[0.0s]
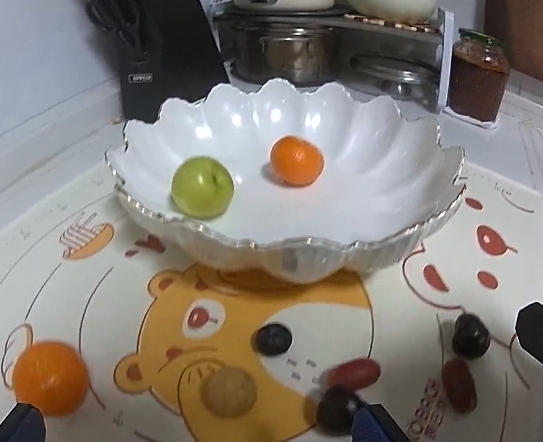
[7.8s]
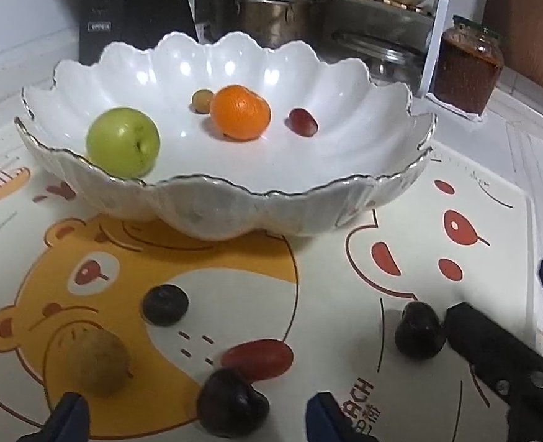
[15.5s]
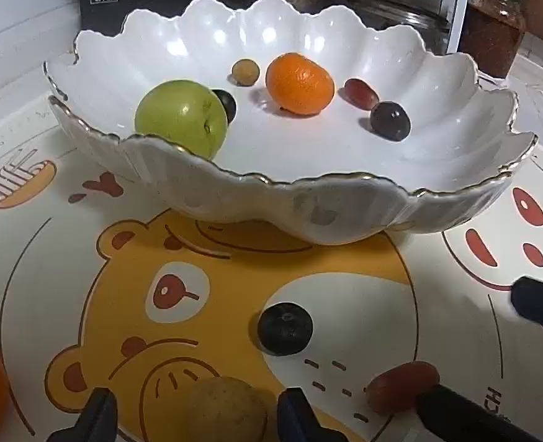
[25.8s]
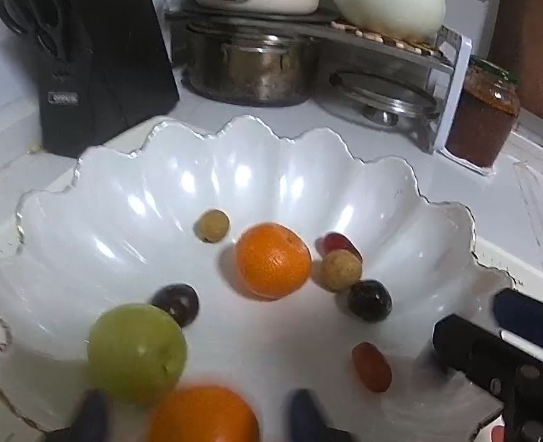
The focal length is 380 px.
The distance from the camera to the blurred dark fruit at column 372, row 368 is 19.2 centimeters.
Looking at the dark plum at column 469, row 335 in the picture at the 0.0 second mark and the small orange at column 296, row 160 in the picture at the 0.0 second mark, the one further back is the small orange.
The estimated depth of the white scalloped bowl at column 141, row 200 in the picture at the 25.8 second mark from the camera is 25.6 centimeters.
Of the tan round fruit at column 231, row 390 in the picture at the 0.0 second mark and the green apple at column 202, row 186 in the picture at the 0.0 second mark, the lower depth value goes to the tan round fruit.
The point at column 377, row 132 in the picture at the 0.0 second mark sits 38.0 centimeters from the camera.
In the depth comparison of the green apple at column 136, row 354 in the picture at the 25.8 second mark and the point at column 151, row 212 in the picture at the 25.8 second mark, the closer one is the green apple at column 136, row 354 in the picture at the 25.8 second mark.
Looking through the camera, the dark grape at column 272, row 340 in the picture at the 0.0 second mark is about 21.0 centimeters away.
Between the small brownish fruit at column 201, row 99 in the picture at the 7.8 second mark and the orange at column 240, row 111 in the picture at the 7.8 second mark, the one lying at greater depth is the small brownish fruit.
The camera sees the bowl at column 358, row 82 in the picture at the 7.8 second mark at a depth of 32.7 centimeters.
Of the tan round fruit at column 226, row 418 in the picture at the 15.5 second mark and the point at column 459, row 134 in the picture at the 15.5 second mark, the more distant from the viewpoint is the point at column 459, row 134 in the picture at the 15.5 second mark.
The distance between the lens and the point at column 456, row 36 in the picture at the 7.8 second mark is 47.4 centimeters.
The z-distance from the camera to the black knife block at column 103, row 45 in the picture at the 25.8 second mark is 31.6 centimeters.
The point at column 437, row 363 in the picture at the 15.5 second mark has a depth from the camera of 14.7 centimeters.
